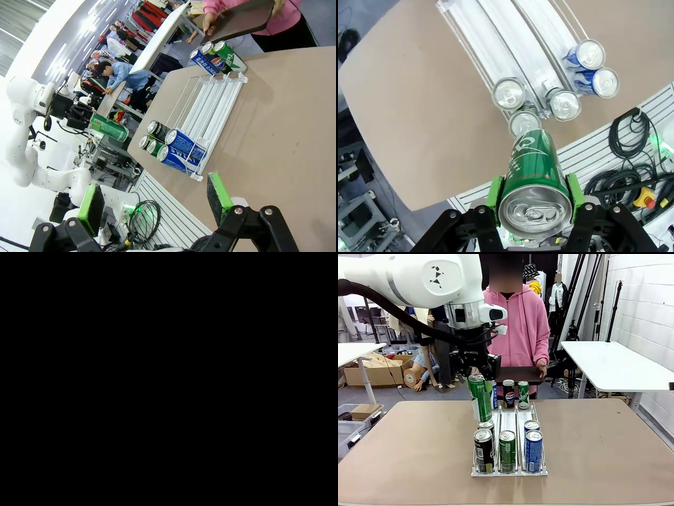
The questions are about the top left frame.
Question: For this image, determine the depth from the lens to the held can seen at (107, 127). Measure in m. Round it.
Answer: About 0.59 m.

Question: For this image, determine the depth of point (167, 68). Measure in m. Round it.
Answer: About 3.02 m.

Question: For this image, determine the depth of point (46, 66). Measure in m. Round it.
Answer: About 3.81 m.

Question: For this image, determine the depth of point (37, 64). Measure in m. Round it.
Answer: About 3.29 m.

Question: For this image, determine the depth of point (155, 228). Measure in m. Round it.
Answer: About 0.83 m.

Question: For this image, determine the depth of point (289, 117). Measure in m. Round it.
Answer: About 0.42 m.

